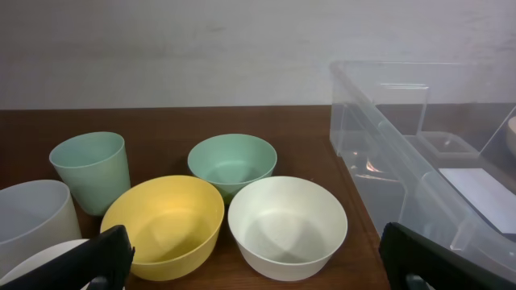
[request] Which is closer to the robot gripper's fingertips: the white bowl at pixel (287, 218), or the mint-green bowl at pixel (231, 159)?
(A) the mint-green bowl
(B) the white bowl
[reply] (B) the white bowl
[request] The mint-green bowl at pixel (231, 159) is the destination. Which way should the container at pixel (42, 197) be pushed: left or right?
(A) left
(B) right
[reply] (B) right
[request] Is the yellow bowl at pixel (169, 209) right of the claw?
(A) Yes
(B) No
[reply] (B) No
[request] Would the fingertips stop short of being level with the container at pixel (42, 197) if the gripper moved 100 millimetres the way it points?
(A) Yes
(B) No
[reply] (A) Yes
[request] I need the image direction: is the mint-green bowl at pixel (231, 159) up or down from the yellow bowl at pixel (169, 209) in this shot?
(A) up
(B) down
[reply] (A) up
